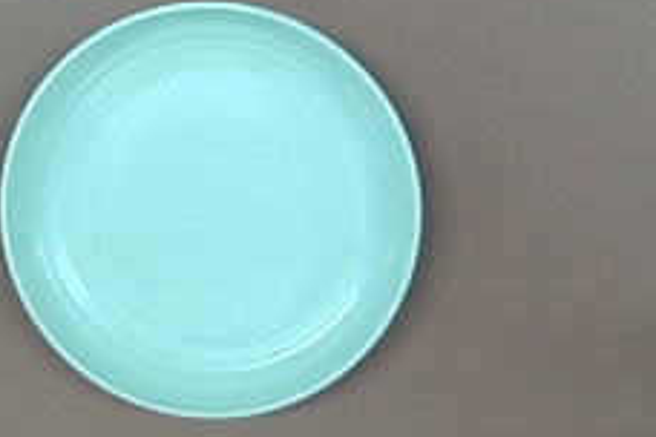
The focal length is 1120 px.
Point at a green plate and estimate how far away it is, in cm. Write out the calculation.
Pixel: (211, 173)
Edges: (1, 211), (421, 211)
Span in pixels = 421 - 1 = 420 px
Actual span ≈ 19.9 cm
Depth = focal length · actual span / span in pixels = 1120 · 19.9 / 420 = 53.1 cm
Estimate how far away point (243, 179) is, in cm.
53.9
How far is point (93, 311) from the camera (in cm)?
54.8
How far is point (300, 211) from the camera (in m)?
0.54
